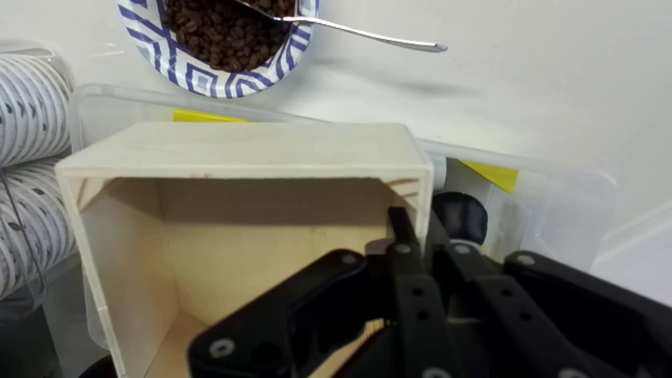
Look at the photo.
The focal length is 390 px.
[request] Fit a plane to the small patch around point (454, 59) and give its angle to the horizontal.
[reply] 0°
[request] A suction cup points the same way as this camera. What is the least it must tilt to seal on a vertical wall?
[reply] 70°
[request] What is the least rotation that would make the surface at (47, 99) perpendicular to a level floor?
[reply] 1°
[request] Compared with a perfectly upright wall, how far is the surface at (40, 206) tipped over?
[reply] 1°
